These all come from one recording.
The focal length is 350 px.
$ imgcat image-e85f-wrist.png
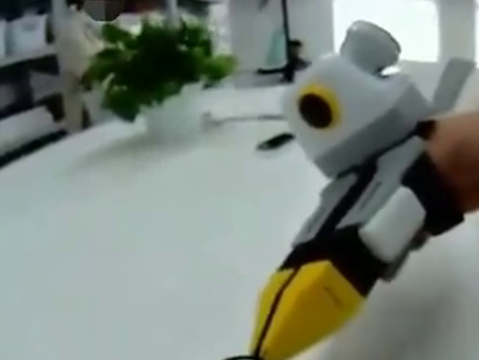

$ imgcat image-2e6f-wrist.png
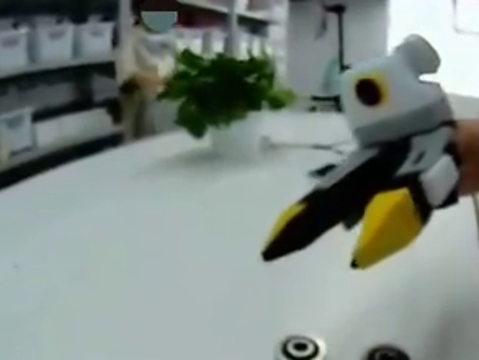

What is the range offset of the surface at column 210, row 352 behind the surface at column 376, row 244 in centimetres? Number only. 9.8
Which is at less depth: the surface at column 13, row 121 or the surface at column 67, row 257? surface at column 67, row 257
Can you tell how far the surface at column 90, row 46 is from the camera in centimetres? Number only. 214.0
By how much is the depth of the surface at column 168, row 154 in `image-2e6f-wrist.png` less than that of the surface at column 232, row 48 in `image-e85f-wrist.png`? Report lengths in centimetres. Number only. 380.3
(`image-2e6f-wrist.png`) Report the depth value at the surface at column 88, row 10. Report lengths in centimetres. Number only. 237.7
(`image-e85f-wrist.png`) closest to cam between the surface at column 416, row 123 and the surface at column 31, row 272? surface at column 416, row 123
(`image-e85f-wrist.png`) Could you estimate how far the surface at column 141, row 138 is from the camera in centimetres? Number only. 91.4
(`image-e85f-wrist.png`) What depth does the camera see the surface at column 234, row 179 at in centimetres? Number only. 51.4
